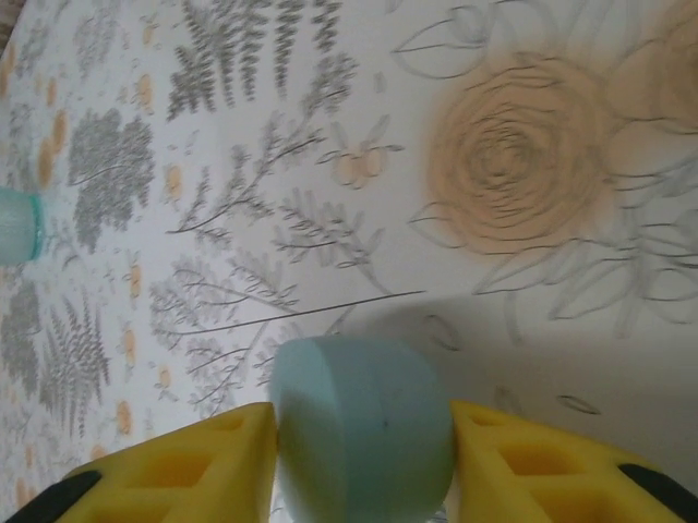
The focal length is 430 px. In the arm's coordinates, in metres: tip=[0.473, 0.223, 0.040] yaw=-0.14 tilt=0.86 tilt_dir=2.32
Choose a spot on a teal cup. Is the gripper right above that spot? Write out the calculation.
Teal cup: at (20, 207)
Spot straight below the gripper: (357, 423)
Error right in the picture ≈ -0.335 m
Error up in the picture ≈ 0.094 m
Picture right, in the arm's axes = (cos(yaw), sin(yaw)) = (cos(-0.14), sin(-0.14)) = (0.990, -0.140)
Picture up, in the arm's axes = (-sin(yaw), cos(yaw)) = (0.140, 0.990)
Move = error right * picture right + error up * picture up = -0.335 * (0.990, -0.140) + 0.094 * (0.140, 0.990) = (-0.318, 0.140) m
Target = tip + move = (0.473, 0.223) + (-0.318, 0.140) = (0.155, 0.363) m
Length of the move = sqrt((-0.318)^2 + 0.140^2) = 0.347 m
Lined up (within 0.02 m)? 0.347 >= 0.02, so no
